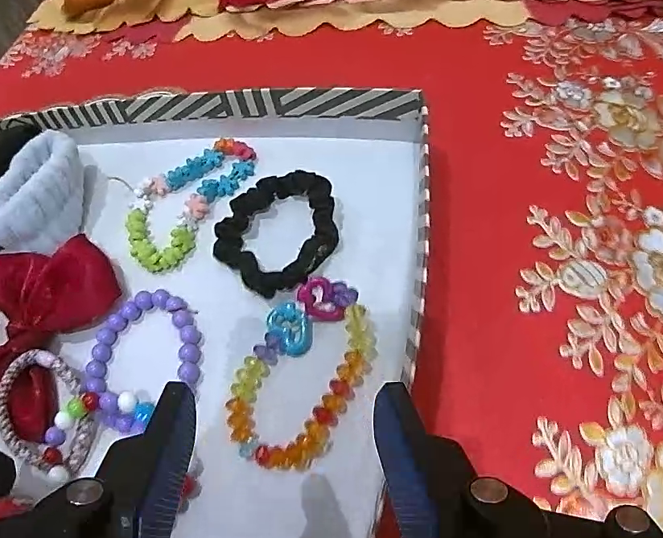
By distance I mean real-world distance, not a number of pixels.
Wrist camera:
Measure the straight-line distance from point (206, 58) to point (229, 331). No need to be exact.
about 229 mm

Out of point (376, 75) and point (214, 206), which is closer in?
point (214, 206)

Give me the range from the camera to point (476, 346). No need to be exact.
about 209 mm

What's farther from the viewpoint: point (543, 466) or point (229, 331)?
point (229, 331)

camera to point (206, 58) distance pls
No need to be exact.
about 344 mm

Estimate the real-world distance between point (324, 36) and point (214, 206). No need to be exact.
about 165 mm

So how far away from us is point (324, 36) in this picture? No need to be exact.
about 334 mm

